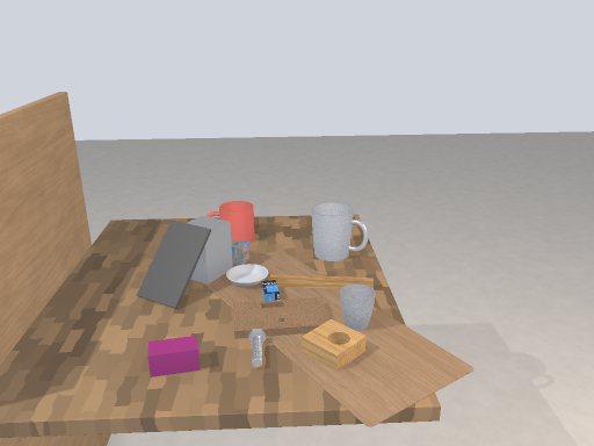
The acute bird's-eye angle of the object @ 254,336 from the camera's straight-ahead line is 4 deg.
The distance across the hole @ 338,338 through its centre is 36 mm.
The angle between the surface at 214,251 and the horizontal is 90 deg.
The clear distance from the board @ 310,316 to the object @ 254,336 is 9 mm.
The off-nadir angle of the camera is 69 deg.
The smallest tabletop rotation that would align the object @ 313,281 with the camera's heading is 84 deg.
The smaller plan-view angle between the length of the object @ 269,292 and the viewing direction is 10 deg.
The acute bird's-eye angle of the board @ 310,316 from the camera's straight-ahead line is 83 deg.
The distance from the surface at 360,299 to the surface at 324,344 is 146 mm.
